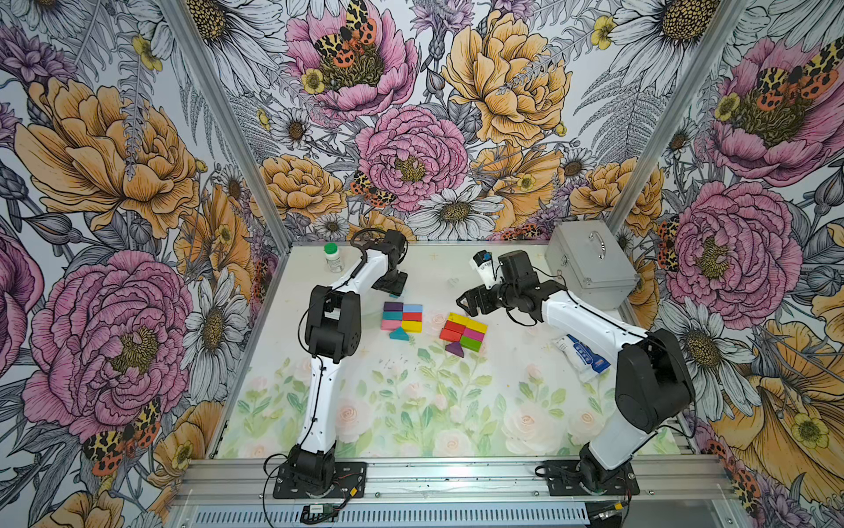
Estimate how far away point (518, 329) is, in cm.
100.8
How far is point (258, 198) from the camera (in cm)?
108.0
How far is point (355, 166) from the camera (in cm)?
103.5
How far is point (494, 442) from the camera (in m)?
0.814
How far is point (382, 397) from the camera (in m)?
0.882
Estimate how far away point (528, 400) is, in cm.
87.4
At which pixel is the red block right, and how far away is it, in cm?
(456, 328), 100.2 cm
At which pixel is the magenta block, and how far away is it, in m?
(470, 333), 0.989 m
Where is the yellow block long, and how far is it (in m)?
(471, 324), 1.019 m
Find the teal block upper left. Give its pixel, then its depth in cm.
(400, 334), 98.0 cm
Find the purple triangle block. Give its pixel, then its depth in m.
(454, 348), 0.950 m
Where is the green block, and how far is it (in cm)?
(466, 342), 97.8 cm
